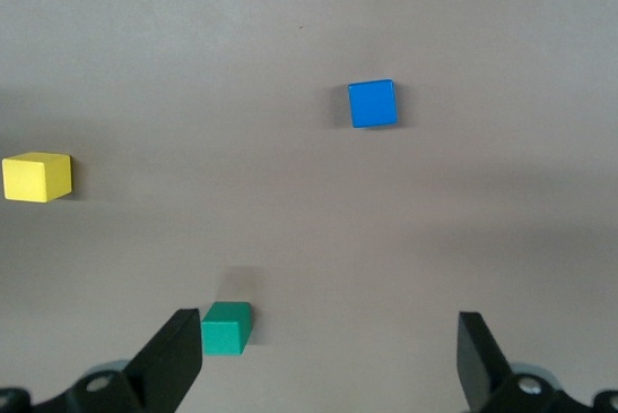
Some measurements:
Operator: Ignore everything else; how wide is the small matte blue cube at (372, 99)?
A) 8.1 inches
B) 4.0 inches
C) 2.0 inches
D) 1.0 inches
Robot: C
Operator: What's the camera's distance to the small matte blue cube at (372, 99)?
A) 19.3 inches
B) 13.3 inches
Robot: A
